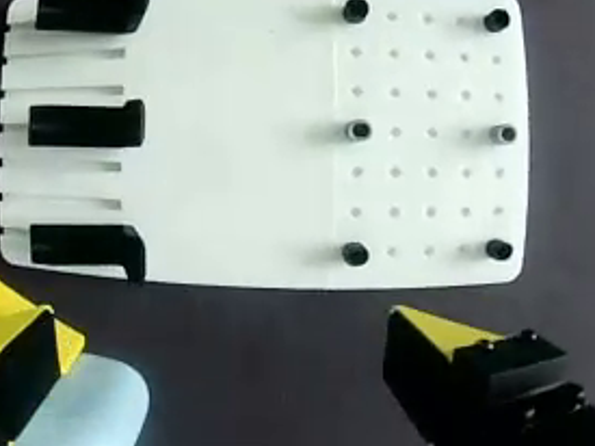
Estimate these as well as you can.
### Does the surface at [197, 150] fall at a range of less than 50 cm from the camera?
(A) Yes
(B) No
A

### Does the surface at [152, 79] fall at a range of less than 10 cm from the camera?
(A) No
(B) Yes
A

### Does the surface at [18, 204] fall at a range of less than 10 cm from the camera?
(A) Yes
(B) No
B

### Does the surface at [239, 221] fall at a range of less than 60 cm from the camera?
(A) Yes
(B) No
A

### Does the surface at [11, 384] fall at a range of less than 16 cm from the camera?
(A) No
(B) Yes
B

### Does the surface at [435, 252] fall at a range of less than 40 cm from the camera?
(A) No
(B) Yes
B

